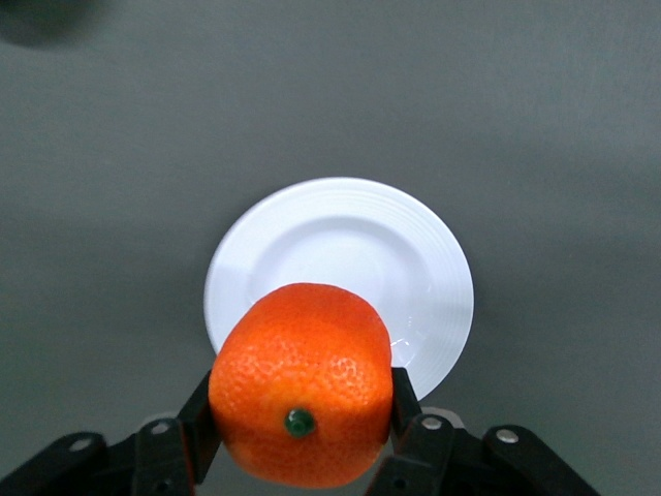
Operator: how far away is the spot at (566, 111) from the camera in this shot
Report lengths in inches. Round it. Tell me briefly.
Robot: The z-distance from the camera to the spot at (566, 111) is 13 in.
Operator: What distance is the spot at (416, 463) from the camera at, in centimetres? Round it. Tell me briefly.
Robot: In this image, the depth of the spot at (416, 463) is roughly 9 cm.
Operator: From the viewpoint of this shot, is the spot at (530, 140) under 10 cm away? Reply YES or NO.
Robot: NO.
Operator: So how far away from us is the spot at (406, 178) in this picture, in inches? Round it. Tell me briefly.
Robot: In this image, the depth of the spot at (406, 178) is roughly 13 in.
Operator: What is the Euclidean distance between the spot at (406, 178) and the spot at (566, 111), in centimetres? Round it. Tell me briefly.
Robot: The distance separating the spot at (406, 178) and the spot at (566, 111) is roughly 14 cm.
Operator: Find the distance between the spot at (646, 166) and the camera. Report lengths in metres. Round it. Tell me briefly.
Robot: The spot at (646, 166) sits 0.33 m from the camera.
